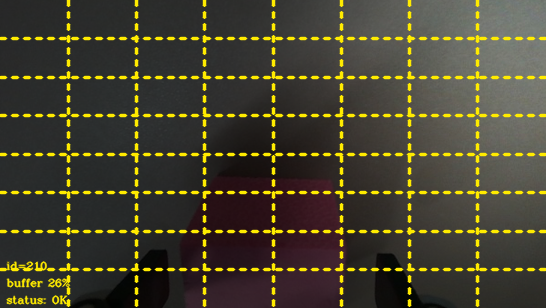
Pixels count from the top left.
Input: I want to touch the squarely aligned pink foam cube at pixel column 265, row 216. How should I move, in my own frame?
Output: left 2mm, up 31mm and back 15mm
